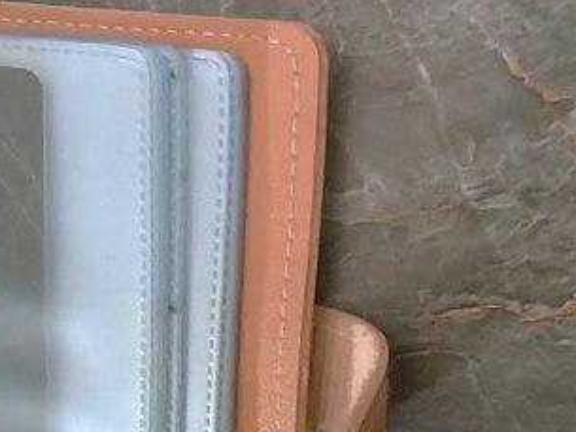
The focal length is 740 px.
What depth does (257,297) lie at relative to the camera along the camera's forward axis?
0.364ft

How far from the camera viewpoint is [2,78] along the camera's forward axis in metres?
0.112

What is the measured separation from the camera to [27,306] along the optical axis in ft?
0.395

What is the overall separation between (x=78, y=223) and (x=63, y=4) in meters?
0.035

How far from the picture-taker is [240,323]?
113 mm

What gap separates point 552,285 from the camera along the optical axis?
3.85 inches

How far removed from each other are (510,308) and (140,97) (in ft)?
0.195

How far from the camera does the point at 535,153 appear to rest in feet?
0.311

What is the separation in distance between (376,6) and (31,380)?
80mm

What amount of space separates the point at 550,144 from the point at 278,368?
2.03 inches

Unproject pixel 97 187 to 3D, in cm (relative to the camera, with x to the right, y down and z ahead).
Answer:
(-2.8, -0.4, 11.1)

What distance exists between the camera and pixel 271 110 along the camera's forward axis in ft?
0.342

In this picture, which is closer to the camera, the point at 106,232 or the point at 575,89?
the point at 575,89

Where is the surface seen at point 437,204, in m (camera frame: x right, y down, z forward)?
(0.021, -0.002, 0.102)

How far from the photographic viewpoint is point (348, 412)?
11.2 centimetres

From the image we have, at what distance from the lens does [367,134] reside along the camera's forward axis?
0.104m

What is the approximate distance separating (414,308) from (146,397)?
4.4 cm

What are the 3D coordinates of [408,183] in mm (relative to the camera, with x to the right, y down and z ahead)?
(17, -5, 103)

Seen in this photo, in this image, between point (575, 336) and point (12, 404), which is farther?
point (12, 404)

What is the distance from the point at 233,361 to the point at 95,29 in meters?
0.055
